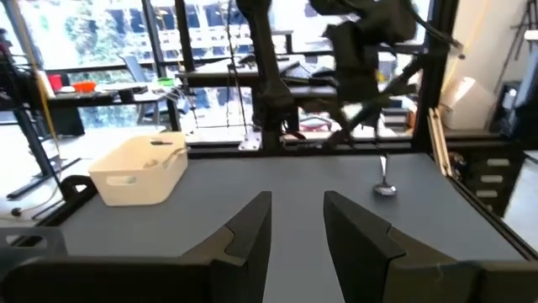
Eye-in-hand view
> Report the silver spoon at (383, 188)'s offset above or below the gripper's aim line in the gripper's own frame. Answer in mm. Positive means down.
175
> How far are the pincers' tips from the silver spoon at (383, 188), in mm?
439
